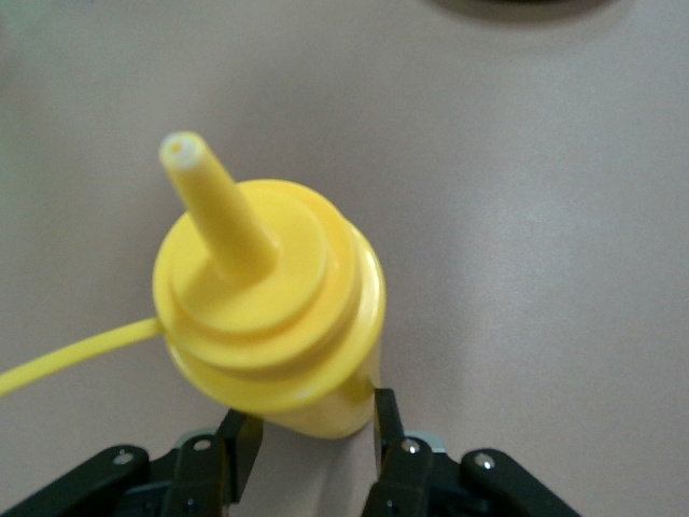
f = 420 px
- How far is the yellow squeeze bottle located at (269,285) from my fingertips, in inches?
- I'd put it at 3.7 inches.
